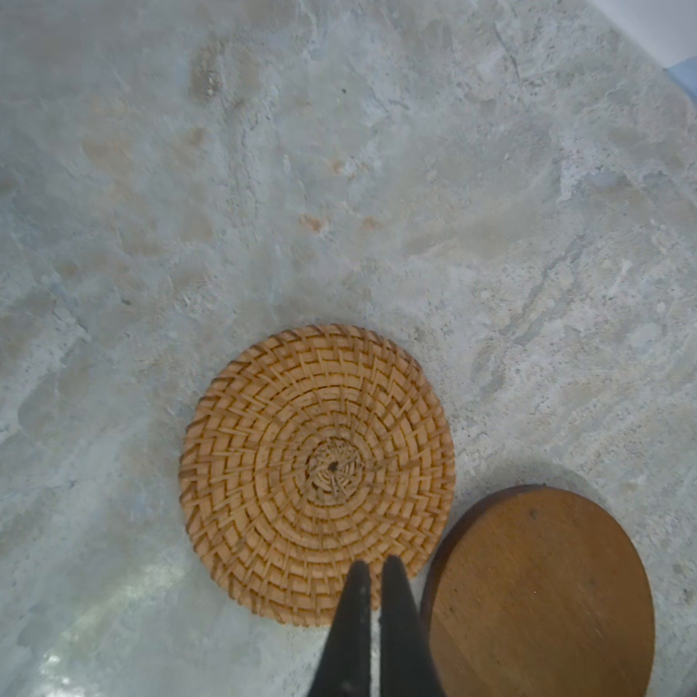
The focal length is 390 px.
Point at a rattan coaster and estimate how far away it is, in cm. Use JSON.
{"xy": [318, 463], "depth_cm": 15.0}
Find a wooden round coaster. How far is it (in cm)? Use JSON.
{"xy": [538, 601], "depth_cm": 16.3}
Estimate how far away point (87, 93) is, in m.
0.147
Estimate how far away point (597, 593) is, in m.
0.170
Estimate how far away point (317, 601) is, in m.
0.145
